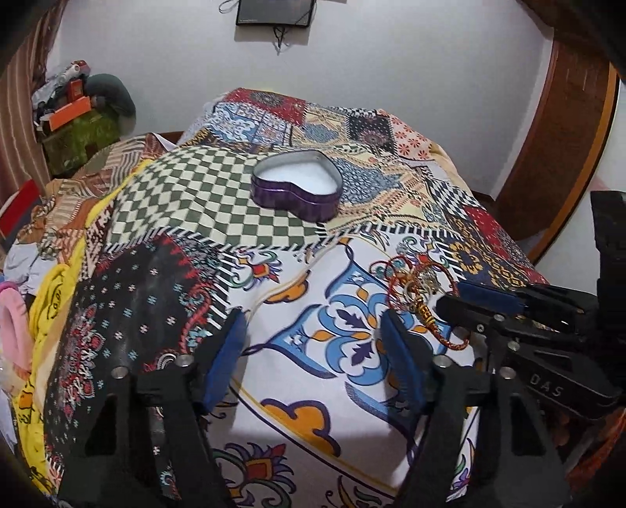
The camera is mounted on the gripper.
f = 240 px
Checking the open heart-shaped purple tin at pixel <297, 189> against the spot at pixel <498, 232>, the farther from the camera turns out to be the spot at pixel <498, 232>.
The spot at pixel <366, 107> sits 1289 millimetres from the camera.
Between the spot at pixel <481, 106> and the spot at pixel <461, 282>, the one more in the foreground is the spot at pixel <461, 282>.
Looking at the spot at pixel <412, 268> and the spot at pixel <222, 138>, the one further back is the spot at pixel <222, 138>.
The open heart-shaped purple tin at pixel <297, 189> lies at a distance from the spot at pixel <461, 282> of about 171 millimetres.
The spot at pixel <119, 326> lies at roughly 121 millimetres from the camera.
